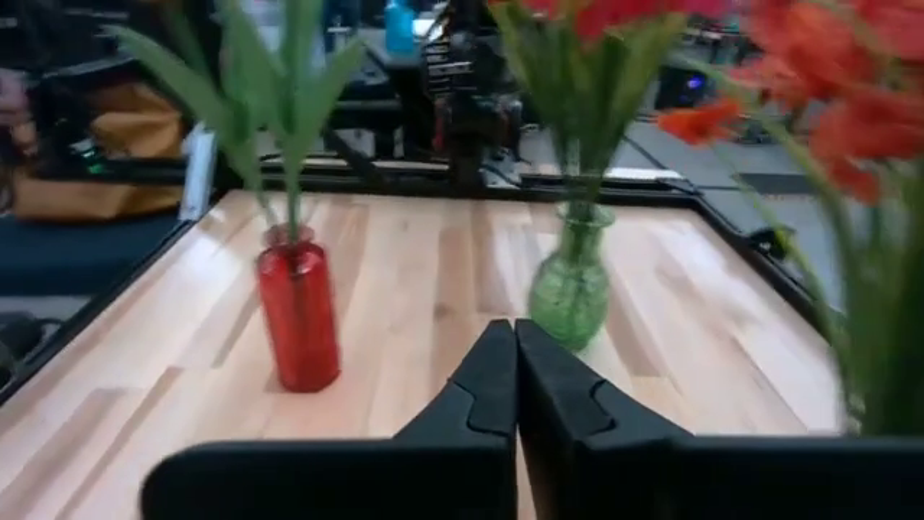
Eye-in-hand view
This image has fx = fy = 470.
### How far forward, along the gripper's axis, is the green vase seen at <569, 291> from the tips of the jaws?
27.2 cm

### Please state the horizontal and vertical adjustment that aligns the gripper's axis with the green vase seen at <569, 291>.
Right: 7.4 cm, down: 10.9 cm

